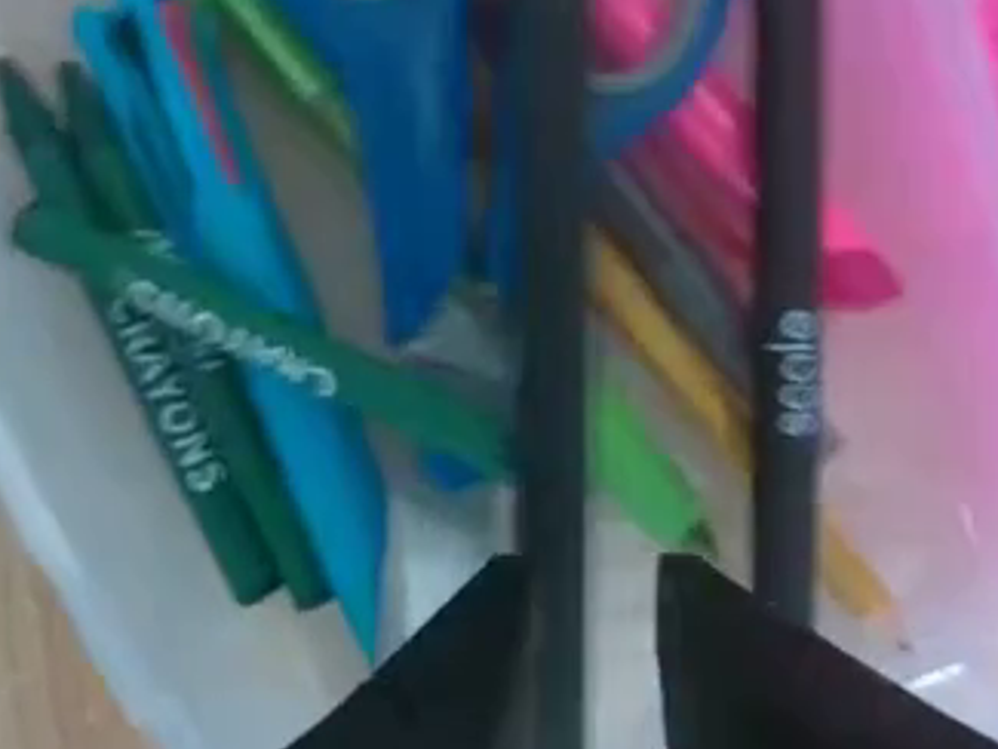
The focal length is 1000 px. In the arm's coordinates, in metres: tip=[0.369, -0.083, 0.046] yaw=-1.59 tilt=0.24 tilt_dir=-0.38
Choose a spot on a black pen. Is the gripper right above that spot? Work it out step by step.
Black pen: pixel (557, 483)
Going straight down, the gripper lands at: (563, 535)
Gap right in the image ~ -0.001 m
Gap up in the image ~ 0.007 m
Image right, in the arm's axes = (cos(yaw), sin(yaw)) = (cos(-1.59), sin(-1.59)) = (-0.019, -1.000)
Image up, in the arm's axes = (-sin(yaw), cos(yaw)) = (1.000, -0.019)
Move = gap right * image right + gap up * image up = -0.001 * (-0.019, -1.000) + 0.007 * (1.000, -0.019) = (0.007, 0.001) m
Target = tip + move = (0.369, -0.083) + (0.007, 0.001) = (0.376, -0.082) m
Length of the move = sqrt(0.007**2 + 0.001**2) = 0.007 m
Lined up (within 0.02 m)? 0.007 < 0.02, so yes
